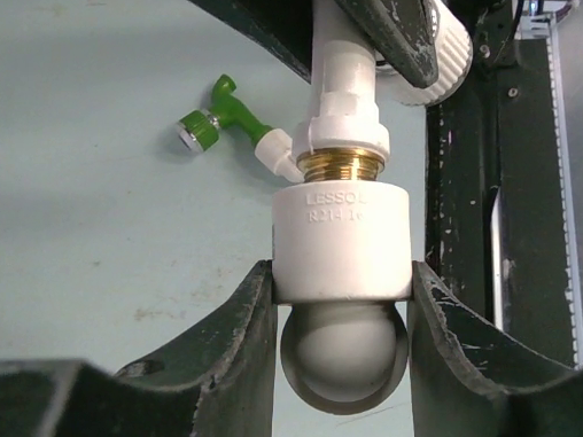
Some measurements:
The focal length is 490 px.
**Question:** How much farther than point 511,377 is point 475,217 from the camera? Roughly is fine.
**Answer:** Around 40 cm deeper.

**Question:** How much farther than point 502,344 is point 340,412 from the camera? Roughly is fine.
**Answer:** Around 4 cm deeper.

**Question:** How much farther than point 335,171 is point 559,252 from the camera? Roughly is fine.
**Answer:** Around 31 cm deeper.

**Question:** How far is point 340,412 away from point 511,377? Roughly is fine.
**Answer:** They're about 7 cm apart.

